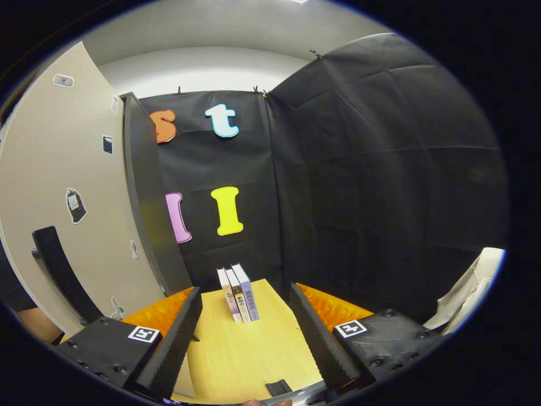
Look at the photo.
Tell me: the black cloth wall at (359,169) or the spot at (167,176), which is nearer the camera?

The black cloth wall at (359,169).

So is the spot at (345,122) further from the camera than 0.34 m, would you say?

Yes.

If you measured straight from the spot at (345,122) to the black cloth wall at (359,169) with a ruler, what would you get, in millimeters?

228 mm.

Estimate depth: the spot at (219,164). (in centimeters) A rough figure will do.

100 cm.

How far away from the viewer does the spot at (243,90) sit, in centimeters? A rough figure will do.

109 cm.

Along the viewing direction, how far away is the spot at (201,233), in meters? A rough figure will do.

0.96 m.

